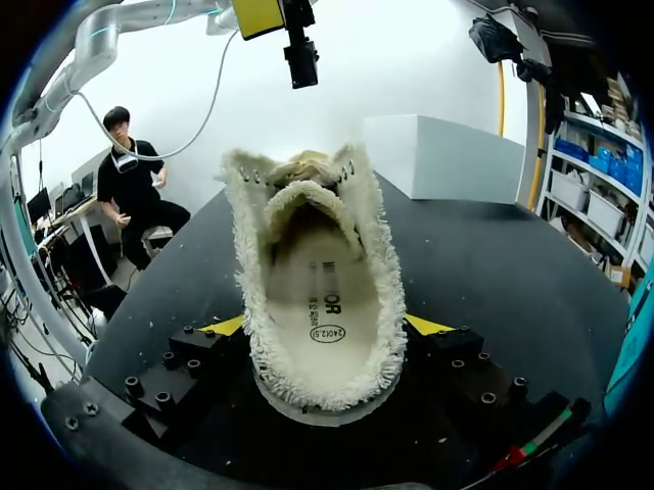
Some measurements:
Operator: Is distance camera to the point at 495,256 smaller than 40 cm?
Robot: yes
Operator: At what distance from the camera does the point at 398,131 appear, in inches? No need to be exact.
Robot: 13 in
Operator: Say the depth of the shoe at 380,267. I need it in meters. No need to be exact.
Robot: 0.09 m
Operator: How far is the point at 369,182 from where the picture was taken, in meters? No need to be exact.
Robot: 0.10 m
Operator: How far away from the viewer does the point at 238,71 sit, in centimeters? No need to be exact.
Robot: 100 cm
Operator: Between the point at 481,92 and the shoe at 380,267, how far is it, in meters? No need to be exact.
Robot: 1.98 m
